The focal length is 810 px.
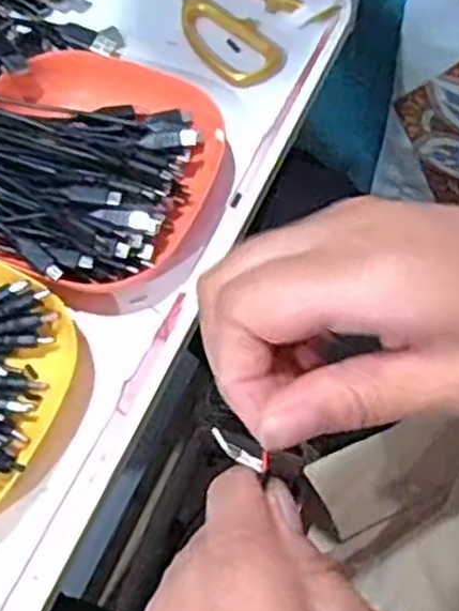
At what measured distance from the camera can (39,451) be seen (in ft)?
1.285

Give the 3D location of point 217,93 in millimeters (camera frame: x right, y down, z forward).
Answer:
(-6, -126, 479)

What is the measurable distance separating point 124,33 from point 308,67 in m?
0.118

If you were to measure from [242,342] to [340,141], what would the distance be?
0.561 metres

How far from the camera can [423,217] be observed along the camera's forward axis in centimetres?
23.3

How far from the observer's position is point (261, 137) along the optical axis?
46.2 cm

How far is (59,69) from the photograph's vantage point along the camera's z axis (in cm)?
46.3

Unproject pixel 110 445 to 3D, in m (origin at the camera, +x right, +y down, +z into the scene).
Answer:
(-0.056, 0.066, 0.394)

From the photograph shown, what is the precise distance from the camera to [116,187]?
1.343 feet

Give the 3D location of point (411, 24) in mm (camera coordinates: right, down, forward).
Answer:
(143, -221, 622)

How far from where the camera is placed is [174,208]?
0.439 m

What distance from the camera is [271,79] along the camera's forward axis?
477 millimetres

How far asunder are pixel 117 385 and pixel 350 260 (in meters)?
0.209

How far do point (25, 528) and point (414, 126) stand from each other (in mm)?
516

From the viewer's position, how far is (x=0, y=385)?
39.5 centimetres

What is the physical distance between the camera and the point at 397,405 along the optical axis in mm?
233
